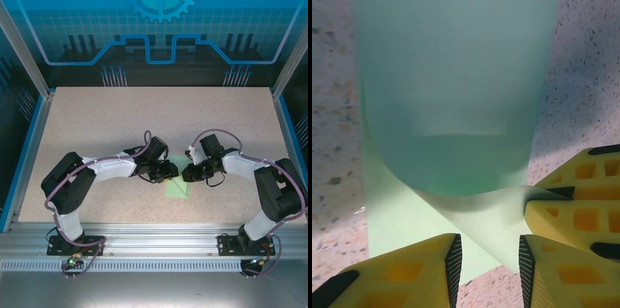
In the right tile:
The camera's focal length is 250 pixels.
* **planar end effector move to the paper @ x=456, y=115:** left by 0.016 metres, then up by 0.036 metres
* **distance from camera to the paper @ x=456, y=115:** 0.115 metres
